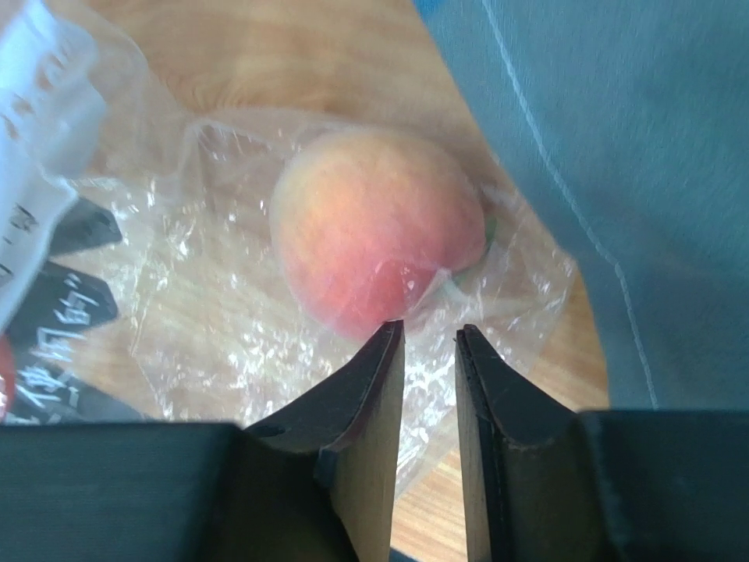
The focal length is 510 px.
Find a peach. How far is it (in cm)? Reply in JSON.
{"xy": [374, 213], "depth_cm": 20.9}
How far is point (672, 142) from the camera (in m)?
0.090
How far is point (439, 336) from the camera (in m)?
0.224
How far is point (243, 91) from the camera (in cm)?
22.0
